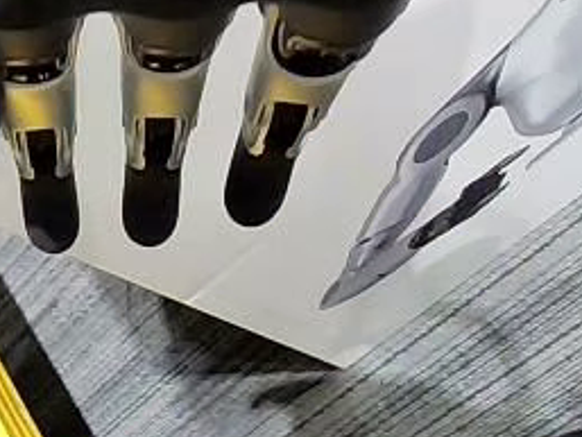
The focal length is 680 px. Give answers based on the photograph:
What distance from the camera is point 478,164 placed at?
398mm

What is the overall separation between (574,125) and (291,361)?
0.282m

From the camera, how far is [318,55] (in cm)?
10.9

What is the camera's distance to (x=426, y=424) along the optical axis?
56.7 cm

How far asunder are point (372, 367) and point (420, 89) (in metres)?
0.346

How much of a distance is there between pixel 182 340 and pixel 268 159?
528mm

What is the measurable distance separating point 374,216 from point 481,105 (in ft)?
0.222

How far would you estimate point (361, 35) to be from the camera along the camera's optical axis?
0.102 metres

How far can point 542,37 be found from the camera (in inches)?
12.50

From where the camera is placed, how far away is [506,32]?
0.295m

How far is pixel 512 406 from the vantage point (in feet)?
1.818

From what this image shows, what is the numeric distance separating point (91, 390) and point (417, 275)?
0.350 m

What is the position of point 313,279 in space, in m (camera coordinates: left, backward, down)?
(-0.012, -0.395, 0.034)

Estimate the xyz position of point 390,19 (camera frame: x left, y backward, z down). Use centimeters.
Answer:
(-1.2, -10.1, -2.5)

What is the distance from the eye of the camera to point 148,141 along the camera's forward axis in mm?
139

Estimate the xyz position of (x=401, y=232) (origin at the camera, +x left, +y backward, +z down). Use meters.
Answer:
(-0.060, -0.420, 0.010)

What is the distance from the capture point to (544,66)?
0.342 metres
